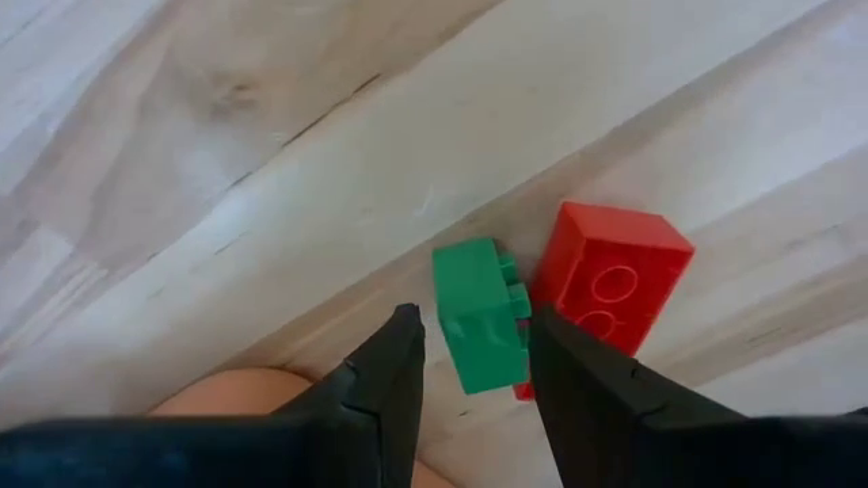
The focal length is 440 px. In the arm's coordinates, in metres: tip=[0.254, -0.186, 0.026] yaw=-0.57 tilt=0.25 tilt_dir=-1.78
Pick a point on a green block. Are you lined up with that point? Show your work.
Green block: pixel (480, 315)
Where the gripper would land: (477, 319)
Offset right in the picture ≈ 0.001 m
Offset up in the picture ≈ 0.001 m
Picture right, in the arm's axes = (cos(yaw), sin(yaw)) = (cos(-0.57), sin(-0.57)) = (0.842, -0.540)
Picture up, in the arm's axes = (-sin(yaw), cos(yaw)) = (0.540, 0.842)
Move = offset right * picture right + offset up * picture up = 0.001 * (0.842, -0.540) + 0.001 * (0.540, 0.842) = (0.001, 0.000) m
Target = tip + move = (0.254, -0.186) + (0.001, 0.000) = (0.255, -0.186) m
Length of the move = sqrt(0.001^2 + 0.000^2) = 0.001 m
Lined up (within 0.02 m)? 0.001 < 0.02, so yes
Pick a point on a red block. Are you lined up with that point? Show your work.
Red block: pixel (605, 290)
Where the gripper would land: (477, 319)
Offset right in the picture ≈ 0.038 m
Offset up in the picture ≈ -0.002 m
Picture right, in the arm's axes = (cos(yaw), sin(yaw)) = (cos(-0.57), sin(-0.57)) = (0.842, -0.540)
Picture up, in the arm's axes = (-sin(yaw), cos(yaw)) = (0.540, 0.842)
Move = offset right * picture right + offset up * picture up = 0.038 * (0.842, -0.540) + (-0.002) * (0.540, 0.842) = (0.031, -0.022) m
Target = tip + move = (0.254, -0.186) + (0.031, -0.022) = (0.285, -0.208) m
Length of the move = sqrt(0.031^2 + (-0.022)^2) = 0.038 m
Lined up (within 0.02 m)? 0.038 >= 0.02, so no
